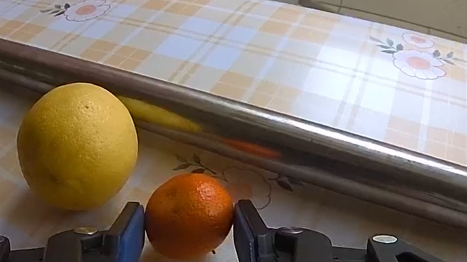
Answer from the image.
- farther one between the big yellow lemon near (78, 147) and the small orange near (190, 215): the big yellow lemon
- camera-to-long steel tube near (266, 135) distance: 190mm
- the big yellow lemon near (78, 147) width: 54mm
